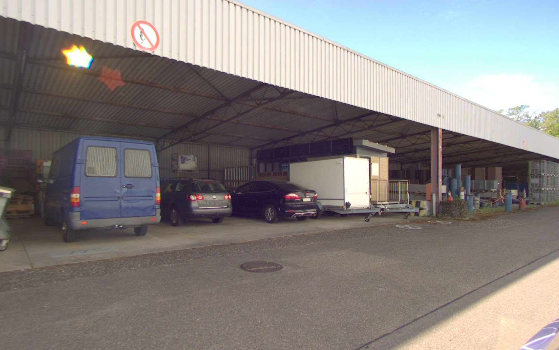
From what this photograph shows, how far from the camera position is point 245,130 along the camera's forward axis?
69.1ft

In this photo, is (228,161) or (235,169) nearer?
(235,169)

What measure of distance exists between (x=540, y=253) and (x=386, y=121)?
14.6 metres

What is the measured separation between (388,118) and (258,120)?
767 centimetres

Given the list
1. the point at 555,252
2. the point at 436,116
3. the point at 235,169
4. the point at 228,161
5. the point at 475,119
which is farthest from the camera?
the point at 228,161

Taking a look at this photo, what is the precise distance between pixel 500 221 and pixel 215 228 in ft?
36.8

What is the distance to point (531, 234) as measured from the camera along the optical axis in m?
10.2

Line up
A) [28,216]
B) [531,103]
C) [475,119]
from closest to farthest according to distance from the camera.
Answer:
[28,216] < [475,119] < [531,103]

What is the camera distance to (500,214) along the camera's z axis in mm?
16632

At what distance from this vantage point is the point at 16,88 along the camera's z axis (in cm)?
1128

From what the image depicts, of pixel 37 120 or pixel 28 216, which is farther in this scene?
pixel 37 120

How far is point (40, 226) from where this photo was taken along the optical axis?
32.1ft

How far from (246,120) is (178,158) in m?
4.27

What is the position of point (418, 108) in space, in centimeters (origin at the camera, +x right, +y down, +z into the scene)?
(565, -260, 1403)

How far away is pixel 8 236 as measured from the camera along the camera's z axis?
287 inches

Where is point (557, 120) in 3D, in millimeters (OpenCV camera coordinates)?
(53607, -10095, 67899)

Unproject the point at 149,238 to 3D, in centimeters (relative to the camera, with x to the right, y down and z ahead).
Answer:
(-319, 150, 805)

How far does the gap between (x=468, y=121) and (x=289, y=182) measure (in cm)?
1075

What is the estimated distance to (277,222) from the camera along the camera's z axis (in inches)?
460

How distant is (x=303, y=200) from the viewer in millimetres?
11571

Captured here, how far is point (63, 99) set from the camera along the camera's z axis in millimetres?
13673

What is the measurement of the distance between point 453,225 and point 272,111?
9.73m

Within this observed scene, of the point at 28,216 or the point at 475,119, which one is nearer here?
the point at 28,216
